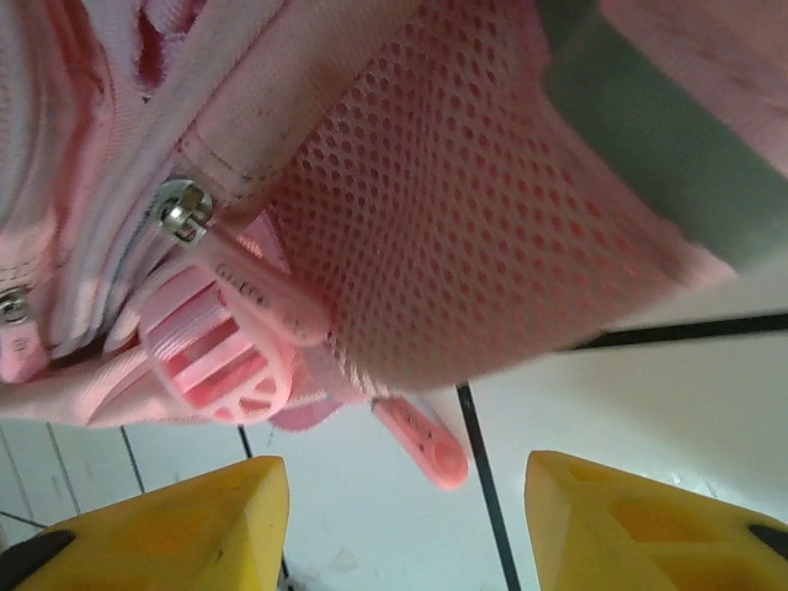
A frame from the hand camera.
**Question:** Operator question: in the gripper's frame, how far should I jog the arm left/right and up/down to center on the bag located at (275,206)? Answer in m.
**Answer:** 0.025 to the left, then 0.046 up

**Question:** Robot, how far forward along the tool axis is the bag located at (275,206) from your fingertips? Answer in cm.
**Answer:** 2.6

